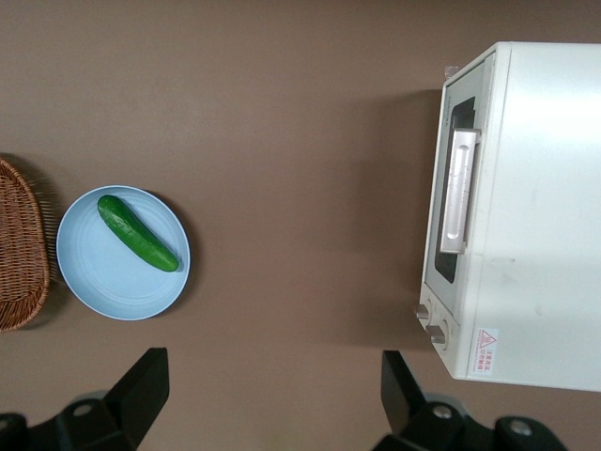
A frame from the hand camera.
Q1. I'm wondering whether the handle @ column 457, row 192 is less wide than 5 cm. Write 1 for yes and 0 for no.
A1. 1

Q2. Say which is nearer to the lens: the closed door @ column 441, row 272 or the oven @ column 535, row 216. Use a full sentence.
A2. Between the closed door @ column 441, row 272 and the oven @ column 535, row 216, the one that comes first in depth is the oven.

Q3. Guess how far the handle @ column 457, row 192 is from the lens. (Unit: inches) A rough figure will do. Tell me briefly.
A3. The depth of the handle @ column 457, row 192 is 15 in.

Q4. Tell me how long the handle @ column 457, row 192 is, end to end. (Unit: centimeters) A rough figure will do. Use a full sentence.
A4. The estimate for the length of the handle @ column 457, row 192 is 13 cm.

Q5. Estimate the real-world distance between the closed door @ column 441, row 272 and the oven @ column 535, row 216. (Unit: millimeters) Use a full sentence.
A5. The closed door @ column 441, row 272 and the oven @ column 535, row 216 sit about 134 mm from each other.

